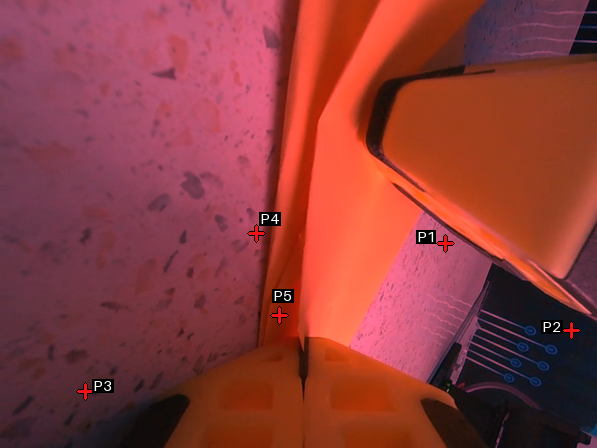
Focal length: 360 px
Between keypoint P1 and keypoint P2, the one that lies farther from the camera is keypoint P2.
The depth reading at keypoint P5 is 8.5 cm.
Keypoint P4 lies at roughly 7.1 cm from the camera.
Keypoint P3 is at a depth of 5.1 cm.
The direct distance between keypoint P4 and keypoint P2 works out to 74.4 cm.
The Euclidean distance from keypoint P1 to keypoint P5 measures 16.5 cm.
